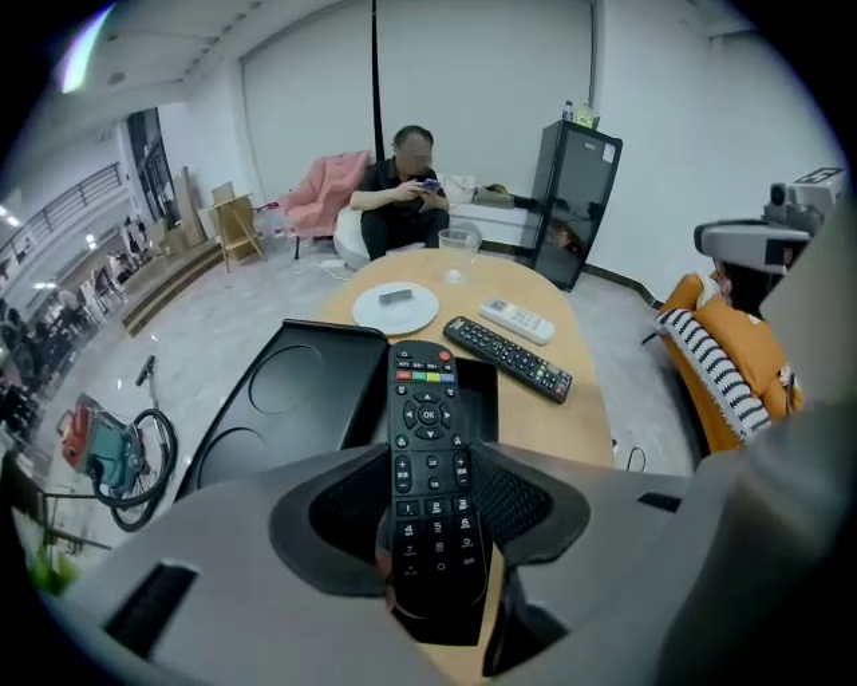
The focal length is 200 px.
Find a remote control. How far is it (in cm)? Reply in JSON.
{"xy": [430, 449], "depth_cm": 9.5}
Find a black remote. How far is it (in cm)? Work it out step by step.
Position in the image: (489, 346)
Edges: (448, 323), (568, 391)
Apparent size = √((568 - 448)² + (391 - 323)²) = 138 px
Physical size ≈ 19.0 cm
Distance = focal length · physical size / apparent size = 200 · 19.0 / 138 = 27.5 cm
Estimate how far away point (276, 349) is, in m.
0.20
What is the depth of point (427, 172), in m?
0.96
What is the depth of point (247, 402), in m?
0.15
